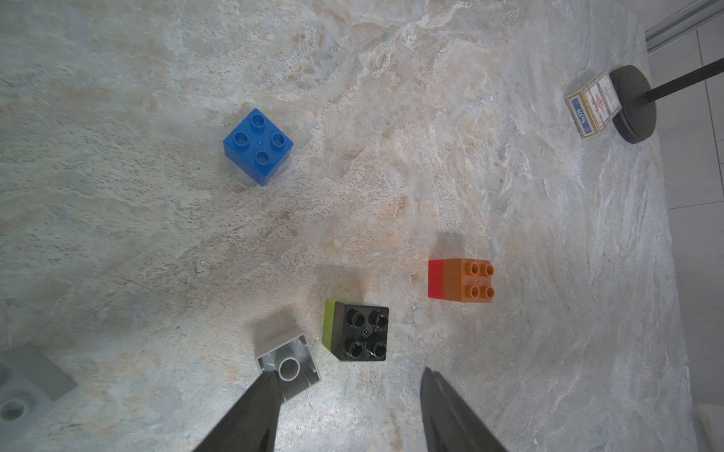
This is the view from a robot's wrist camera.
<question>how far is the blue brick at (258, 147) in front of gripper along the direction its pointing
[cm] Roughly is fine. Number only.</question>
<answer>10</answer>
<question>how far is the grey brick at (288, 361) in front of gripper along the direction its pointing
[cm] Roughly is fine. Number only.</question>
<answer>4</answer>
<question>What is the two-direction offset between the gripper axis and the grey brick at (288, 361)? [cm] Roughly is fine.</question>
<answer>4 to the left, then 4 down</answer>
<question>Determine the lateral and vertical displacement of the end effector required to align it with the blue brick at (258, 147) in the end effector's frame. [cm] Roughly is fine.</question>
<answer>6 to the left, then 6 up</answer>
